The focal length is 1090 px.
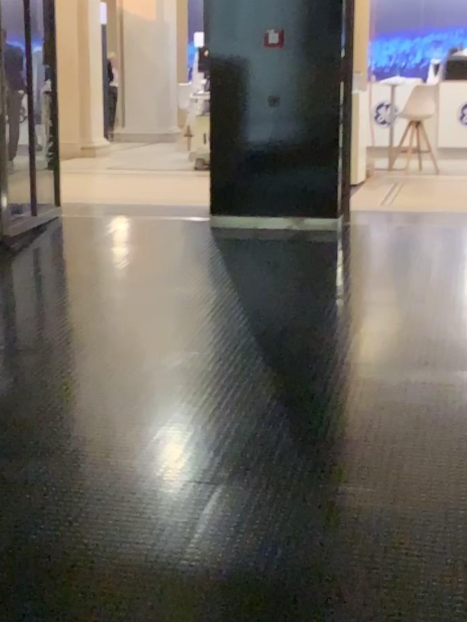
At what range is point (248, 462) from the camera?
4.06 meters

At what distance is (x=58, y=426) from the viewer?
14.5 ft

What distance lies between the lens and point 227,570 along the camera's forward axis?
3.27 m

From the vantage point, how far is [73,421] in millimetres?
4459

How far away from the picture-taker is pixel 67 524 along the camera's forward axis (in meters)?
3.59

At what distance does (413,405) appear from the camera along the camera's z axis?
4621 mm
